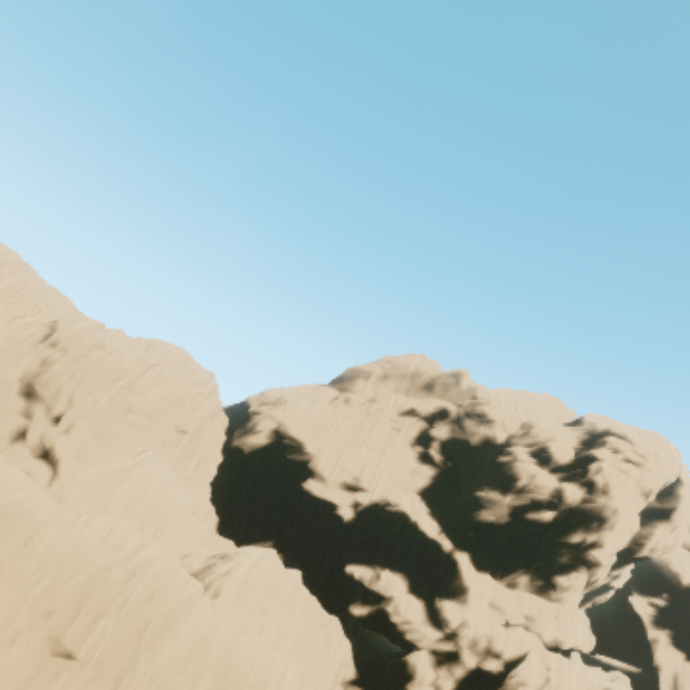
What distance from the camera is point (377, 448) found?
58.0 meters

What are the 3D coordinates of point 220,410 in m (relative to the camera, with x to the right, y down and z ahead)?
(-11.91, 6.44, 56.85)

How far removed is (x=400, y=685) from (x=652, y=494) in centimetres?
2700

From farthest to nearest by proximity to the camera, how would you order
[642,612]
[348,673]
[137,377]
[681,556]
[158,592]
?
[681,556], [642,612], [137,377], [348,673], [158,592]

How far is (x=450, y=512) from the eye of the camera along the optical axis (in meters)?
51.9

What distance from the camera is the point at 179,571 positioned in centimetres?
2858

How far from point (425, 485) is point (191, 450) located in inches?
849

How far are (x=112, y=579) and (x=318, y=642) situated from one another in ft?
70.7

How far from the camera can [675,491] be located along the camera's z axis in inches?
2249

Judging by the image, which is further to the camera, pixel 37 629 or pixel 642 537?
pixel 642 537

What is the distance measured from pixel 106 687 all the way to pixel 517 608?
1374 inches

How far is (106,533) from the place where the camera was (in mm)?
28920

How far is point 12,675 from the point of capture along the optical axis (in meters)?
19.5

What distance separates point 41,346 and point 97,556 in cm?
2002

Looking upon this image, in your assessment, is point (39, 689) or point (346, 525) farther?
point (346, 525)

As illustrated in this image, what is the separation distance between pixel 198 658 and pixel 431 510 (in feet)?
98.1

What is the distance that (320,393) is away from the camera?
65.1 metres

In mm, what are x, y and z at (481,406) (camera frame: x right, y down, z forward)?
(13174, 6547, 61747)

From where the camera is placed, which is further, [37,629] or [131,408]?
[131,408]

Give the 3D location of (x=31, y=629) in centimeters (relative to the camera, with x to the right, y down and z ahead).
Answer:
(-1212, 1098, 2131)

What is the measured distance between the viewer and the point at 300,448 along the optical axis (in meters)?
54.8

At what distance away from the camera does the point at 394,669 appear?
4294 cm

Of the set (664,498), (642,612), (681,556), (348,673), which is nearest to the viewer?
(348,673)
